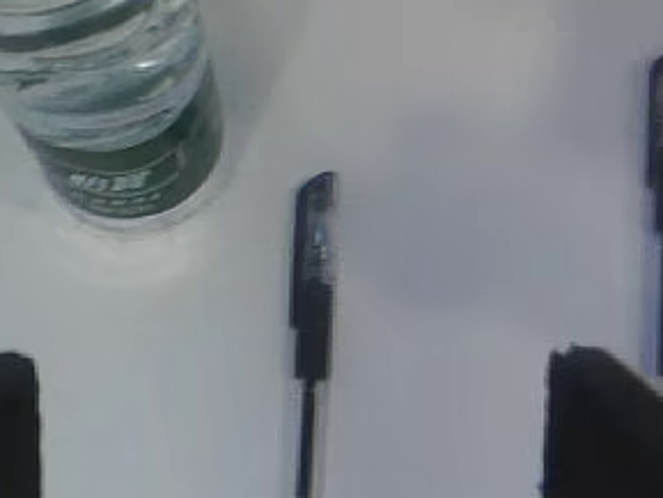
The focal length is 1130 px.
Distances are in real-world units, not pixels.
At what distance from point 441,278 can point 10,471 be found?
0.268m

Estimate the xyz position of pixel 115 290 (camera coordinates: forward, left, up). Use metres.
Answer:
(0.364, 0.070, -0.013)

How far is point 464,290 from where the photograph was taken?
36.7cm

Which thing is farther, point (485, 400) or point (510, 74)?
point (510, 74)

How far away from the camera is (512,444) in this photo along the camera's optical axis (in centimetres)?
35.2

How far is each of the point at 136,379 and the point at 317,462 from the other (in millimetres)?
61

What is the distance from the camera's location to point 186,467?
34.7cm

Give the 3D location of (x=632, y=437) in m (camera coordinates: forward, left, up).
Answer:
(0.100, -0.025, -0.016)

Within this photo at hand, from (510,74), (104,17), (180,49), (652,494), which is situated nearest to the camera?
(652,494)

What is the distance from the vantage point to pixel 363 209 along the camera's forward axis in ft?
1.229

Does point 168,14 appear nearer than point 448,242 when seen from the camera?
Yes

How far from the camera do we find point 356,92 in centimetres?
38.9

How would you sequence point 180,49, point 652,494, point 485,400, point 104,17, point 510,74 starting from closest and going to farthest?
1. point 652,494
2. point 104,17
3. point 180,49
4. point 485,400
5. point 510,74

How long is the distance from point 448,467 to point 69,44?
175 mm

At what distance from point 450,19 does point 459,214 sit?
0.074 metres

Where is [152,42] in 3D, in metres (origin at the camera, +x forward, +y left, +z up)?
(0.263, 0.042, 0.049)

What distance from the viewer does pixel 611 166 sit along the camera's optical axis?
382mm

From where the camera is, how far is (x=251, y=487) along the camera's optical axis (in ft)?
1.134

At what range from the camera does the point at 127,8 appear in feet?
0.822

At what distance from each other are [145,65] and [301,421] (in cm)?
13.2

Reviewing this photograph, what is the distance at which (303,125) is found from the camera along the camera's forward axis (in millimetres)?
384

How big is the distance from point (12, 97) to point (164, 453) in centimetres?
12.6
